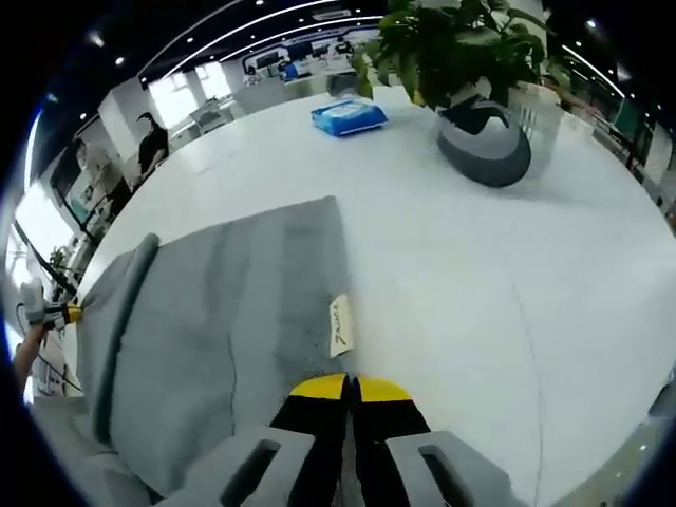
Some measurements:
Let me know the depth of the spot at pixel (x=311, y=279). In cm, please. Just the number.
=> 15.9
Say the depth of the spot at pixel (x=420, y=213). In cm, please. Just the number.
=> 20.5
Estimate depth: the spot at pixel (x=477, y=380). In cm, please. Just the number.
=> 11.4
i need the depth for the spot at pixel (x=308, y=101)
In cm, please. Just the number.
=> 66.0
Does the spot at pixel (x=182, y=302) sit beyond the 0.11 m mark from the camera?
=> Yes.
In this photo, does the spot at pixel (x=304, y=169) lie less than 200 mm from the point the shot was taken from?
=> No.
